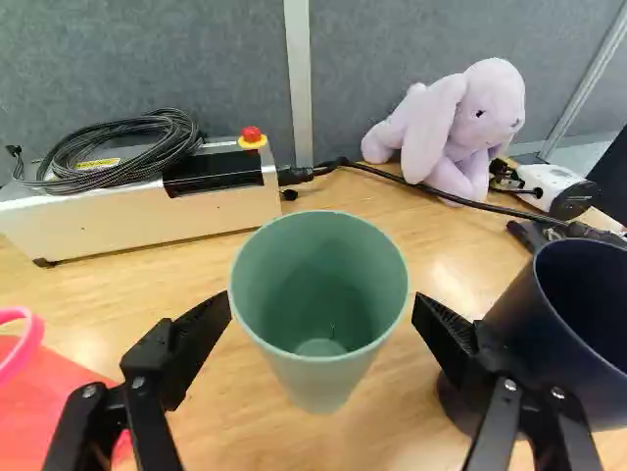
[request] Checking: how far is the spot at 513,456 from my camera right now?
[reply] 176 mm
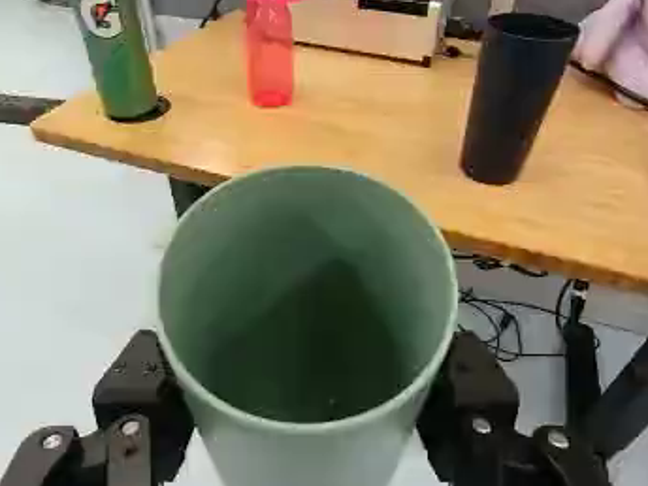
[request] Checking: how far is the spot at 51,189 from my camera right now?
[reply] 1491 mm
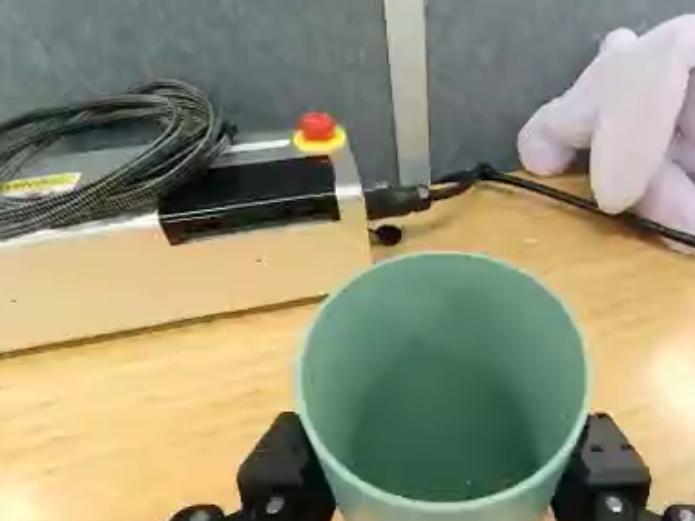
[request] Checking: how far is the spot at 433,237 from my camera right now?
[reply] 437 mm
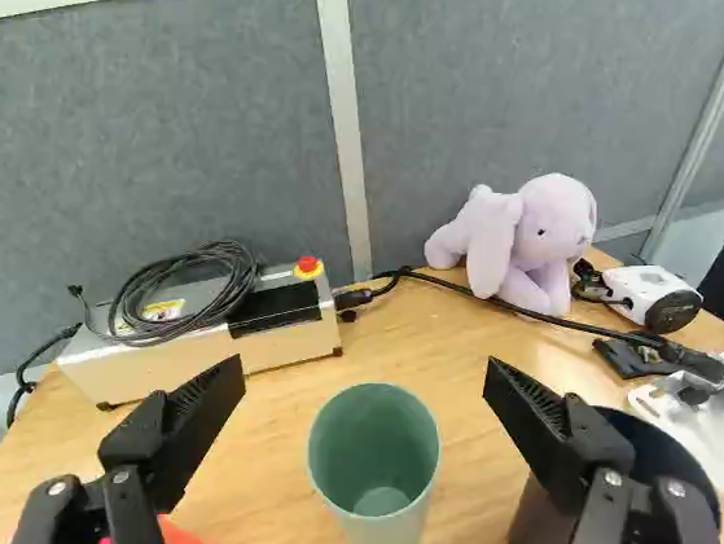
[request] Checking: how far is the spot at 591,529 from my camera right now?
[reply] 80 mm
